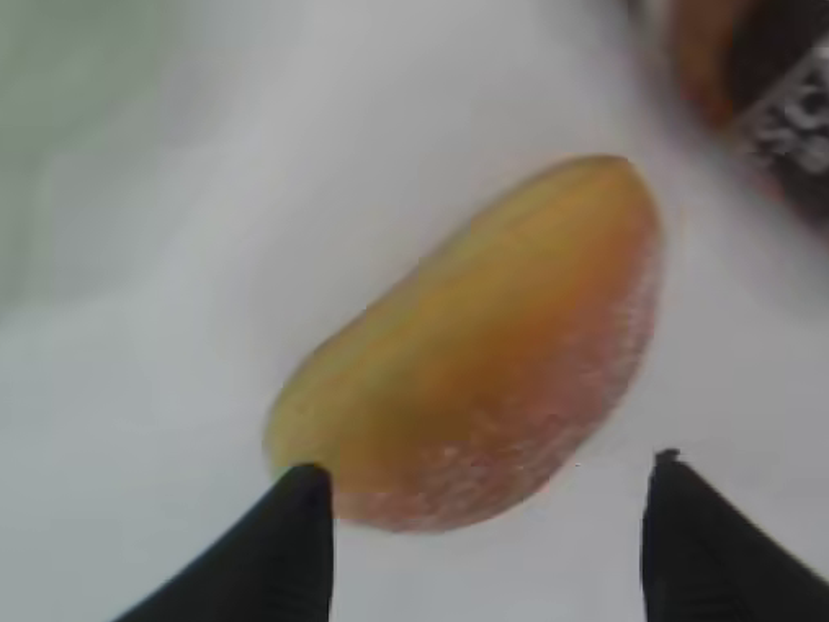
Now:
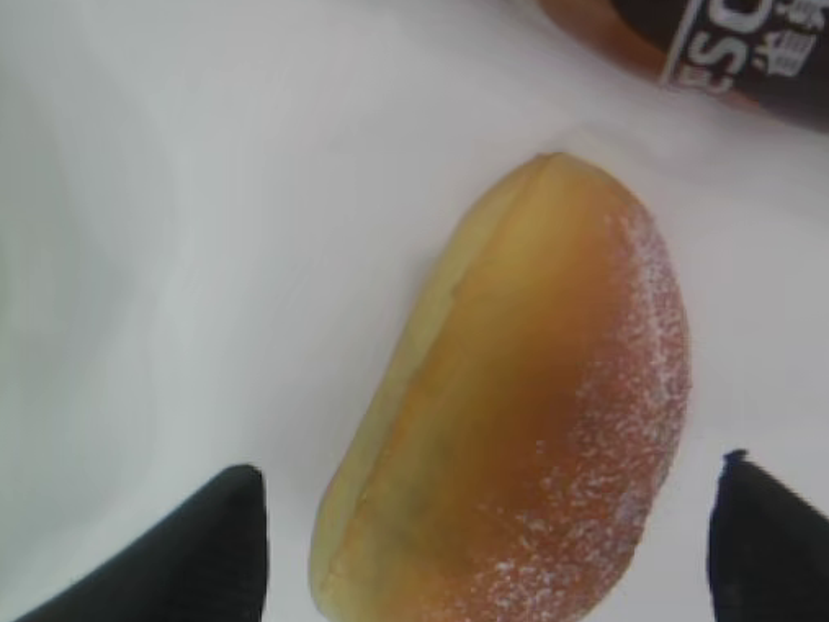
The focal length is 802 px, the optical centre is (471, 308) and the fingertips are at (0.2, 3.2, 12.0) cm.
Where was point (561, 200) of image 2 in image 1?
[614, 194]
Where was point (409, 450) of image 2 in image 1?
[414, 335]
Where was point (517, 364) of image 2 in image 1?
[529, 300]
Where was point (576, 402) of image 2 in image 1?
[559, 346]
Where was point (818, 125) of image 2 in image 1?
[812, 220]
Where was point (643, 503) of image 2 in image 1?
[575, 442]
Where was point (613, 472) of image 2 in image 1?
[564, 410]
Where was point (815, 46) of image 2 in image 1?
out of view
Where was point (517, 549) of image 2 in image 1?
[465, 441]
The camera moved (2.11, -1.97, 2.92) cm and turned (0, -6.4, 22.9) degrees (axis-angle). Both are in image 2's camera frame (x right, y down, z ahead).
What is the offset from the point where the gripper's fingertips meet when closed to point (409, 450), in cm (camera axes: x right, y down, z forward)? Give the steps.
In image 1: (414, 335)
Lens distortion: small
Corrected for the turn = (414, 335) rotated by (0, 6.4, -22.9) degrees = (516, 337)
Disparity in y = 337 - 450 = -113 px
Pixels from centre = 337 - 308 = 29 px
Depth = (focal length * move down - pixels from centre * move ahead) / disparity = (802 * (-1.97) - 29 * 2.92) / (-113) = (-1579.94 - 84.68) / (-113) = -1664.62 / (-113) = 14.7 cm
Right of the camera = (x - centre x) * depth / focal length = (409 - 471) * 14.7 / 802 = -1.1 cm
Down from the camera = (y - centre y) * depth / focal length = (450 - 308) * 14.7 / 802 = 2.6 cm
From the fingertips = (right, down, depth) - fingertips = (-1.1, 2.6, 14.7) - (0.2, 3.2, 12.0) = (-1.3, -0.6, 2.7) cm
Would the fingertips close on that exact spot? no
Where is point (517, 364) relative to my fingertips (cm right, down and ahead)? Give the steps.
In image 1: (529, 300)
Lens distortion: small
Corrected for the turn = (529, 300) rotated by (0, 6.4, -22.9) degrees = (610, 260)
Disparity in y = 260 - 364 = -104 px
Pixels from centre = 260 - 308 = -48 px
Depth = (focal length * move down - pixels from centre * move ahead) / disparity = (802 * (-1.97) - (-48) * 2.92) / (-104) = (-1579.94 - (-140.16)) / (-104) = -1439.78 / (-104) = 13.8 cm
Right of the camera = (x - centre x) * depth / focal length = (517 - 471) * 13.8 / 802 = 0.8 cm
Down from the camera = (y - centre y) * depth / focal length = (364 - 308) * 13.8 / 802 = 1.0 cm
From the fingertips = (right, down, depth) - fingertips = (0.8, 1.0, 13.8) - (0.2, 3.2, 12.0) = (0.6, -2.2, 1.8) cm
Would the fingertips close on that exact spot? no
